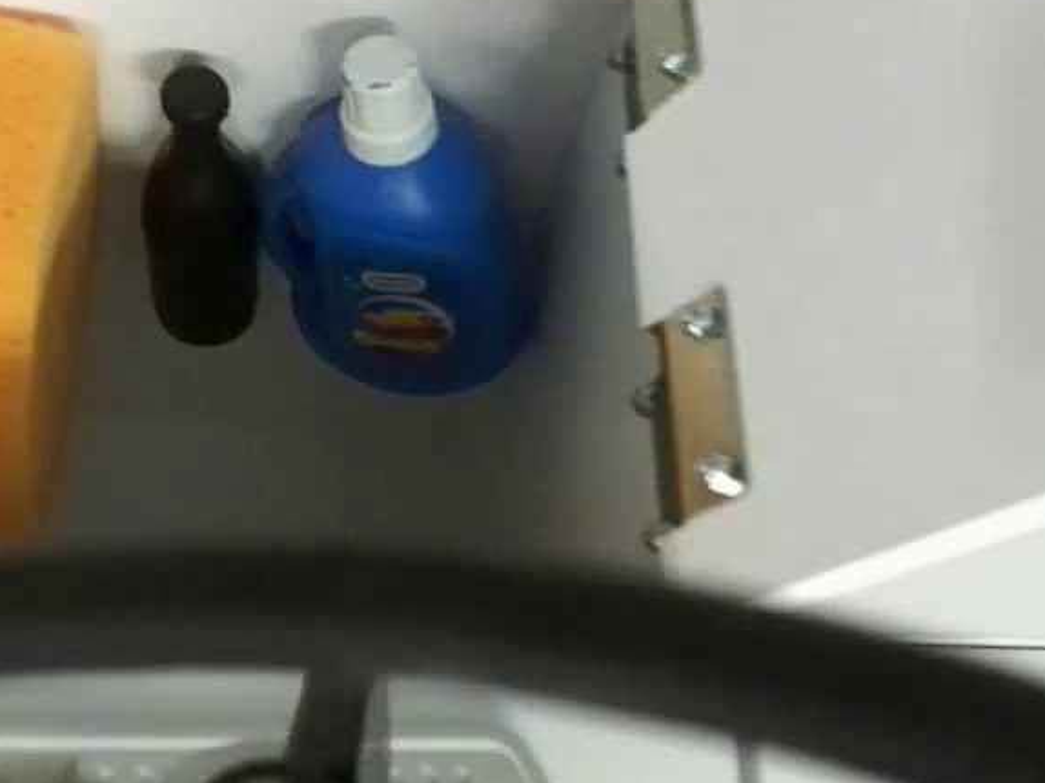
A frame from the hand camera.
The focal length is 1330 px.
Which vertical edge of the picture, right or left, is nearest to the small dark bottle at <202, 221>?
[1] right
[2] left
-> 2
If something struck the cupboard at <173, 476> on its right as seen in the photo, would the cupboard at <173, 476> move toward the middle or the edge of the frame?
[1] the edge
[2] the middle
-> 1
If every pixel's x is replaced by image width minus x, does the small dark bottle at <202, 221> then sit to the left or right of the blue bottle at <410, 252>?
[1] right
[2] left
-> 1
